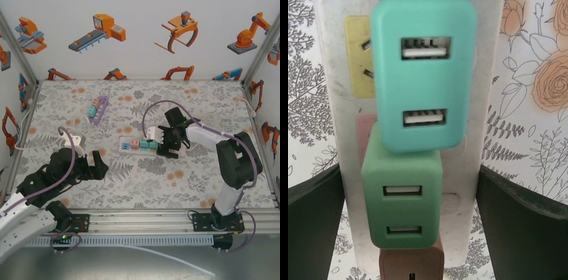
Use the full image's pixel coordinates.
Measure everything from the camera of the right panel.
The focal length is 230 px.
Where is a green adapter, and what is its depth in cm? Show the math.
Position in the image: (401, 204)
Endpoints: (363, 186), (441, 186)
Size in pixels = 441 - 363 = 78 px
Real size ~ 2.6 cm
Depth = focal length * real size / size in pixels = 230 * 2.6 / 78 = 7.7 cm
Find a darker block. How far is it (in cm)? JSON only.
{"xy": [411, 267], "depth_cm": 10.4}
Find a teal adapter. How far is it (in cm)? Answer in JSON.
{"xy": [424, 76], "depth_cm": 6.2}
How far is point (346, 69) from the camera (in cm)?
9.9
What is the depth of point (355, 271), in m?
0.203
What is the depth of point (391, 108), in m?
0.065
